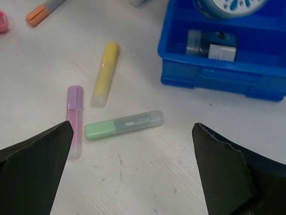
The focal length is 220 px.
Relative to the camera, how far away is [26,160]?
0.301 ft

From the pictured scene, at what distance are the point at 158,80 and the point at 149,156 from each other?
12.7cm

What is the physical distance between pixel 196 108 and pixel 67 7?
0.334 metres

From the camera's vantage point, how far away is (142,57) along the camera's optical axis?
1.269 ft

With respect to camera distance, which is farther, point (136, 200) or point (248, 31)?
point (248, 31)

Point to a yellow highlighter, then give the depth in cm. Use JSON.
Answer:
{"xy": [105, 73], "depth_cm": 36.1}

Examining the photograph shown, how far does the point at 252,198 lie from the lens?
0.072m

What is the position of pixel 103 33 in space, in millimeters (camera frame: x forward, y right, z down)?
(412, -75, -140)

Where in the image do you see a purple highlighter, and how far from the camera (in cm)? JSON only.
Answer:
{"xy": [74, 120], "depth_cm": 33.5}

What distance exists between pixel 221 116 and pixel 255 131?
0.053m

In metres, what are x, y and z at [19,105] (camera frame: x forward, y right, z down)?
(0.366, -0.210, -0.003)

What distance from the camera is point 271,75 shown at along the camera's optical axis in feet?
0.880

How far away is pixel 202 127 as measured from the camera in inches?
5.23

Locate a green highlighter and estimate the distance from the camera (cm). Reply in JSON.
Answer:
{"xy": [124, 125], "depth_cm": 32.5}

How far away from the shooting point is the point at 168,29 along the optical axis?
30.0cm

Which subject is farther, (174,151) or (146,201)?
(174,151)

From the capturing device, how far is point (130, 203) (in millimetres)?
298

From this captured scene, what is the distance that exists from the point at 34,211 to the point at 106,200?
216mm

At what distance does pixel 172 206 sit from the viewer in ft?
0.963

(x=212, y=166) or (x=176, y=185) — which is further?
(x=176, y=185)
